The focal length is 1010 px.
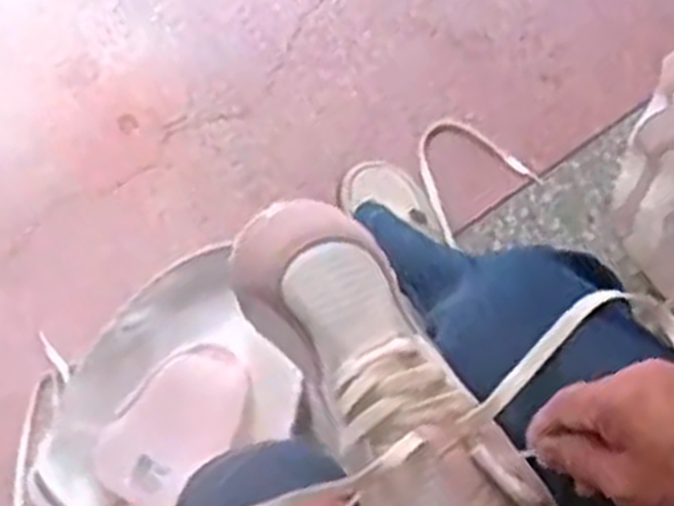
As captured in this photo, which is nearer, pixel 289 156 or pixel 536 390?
pixel 536 390

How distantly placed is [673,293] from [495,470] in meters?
0.55

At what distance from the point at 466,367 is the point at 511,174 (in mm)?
577

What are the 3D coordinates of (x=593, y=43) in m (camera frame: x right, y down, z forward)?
(0.278, -0.225, 1.118)

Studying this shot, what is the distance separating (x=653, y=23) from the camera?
112.1cm

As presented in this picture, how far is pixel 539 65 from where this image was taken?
111.6 centimetres

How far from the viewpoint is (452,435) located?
1.534ft

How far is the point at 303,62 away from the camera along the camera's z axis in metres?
1.14

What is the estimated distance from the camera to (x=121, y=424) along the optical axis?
0.69 m

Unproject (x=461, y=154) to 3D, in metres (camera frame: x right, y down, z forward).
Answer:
(0.131, -0.102, 1.077)

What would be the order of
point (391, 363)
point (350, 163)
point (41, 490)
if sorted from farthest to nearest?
point (350, 163) → point (41, 490) → point (391, 363)

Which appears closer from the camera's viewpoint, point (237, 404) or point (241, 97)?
point (237, 404)

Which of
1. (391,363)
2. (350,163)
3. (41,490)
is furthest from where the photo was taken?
(350,163)

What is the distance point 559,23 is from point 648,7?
0.10 meters

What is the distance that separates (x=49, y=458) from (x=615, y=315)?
1.256 ft

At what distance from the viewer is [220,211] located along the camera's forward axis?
106.4 cm

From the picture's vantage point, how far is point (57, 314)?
1016 mm

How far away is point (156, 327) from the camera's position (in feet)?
2.34

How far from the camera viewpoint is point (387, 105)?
111.4 cm

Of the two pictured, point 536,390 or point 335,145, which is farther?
point 335,145

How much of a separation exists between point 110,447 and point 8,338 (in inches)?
14.30

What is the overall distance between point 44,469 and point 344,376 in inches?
11.29

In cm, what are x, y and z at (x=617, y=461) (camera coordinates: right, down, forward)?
(11.8, 8.8, 41.7)
